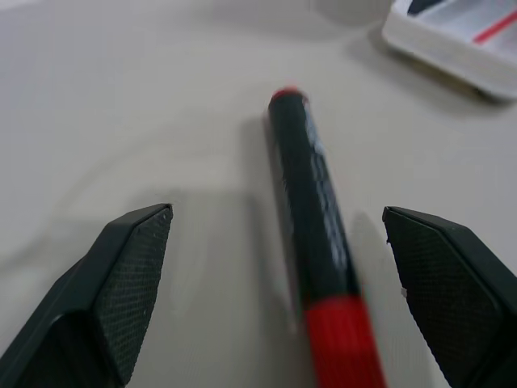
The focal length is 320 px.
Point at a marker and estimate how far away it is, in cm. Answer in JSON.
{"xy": [345, 356], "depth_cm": 8.1}
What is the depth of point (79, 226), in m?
0.114
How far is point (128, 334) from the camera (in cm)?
6.9
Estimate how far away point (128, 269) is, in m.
0.068
